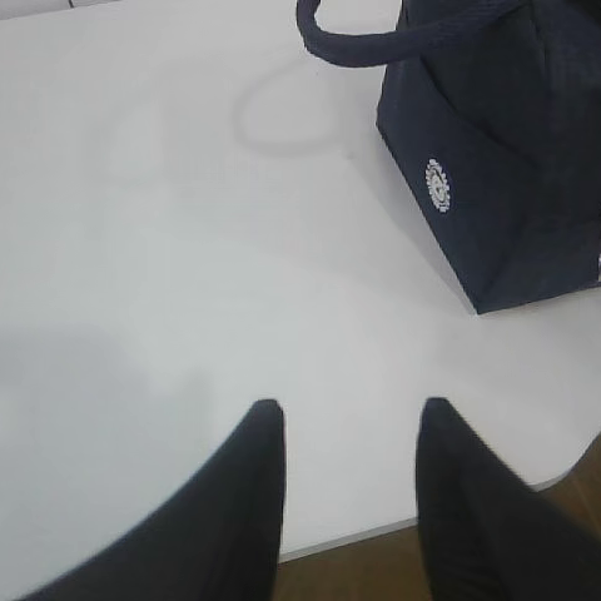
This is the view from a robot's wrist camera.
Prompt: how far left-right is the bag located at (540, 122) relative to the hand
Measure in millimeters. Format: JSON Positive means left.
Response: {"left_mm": -92}

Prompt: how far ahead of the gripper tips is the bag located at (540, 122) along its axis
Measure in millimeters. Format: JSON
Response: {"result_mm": 201}

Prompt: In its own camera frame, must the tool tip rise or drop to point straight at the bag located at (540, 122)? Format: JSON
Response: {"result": "up"}

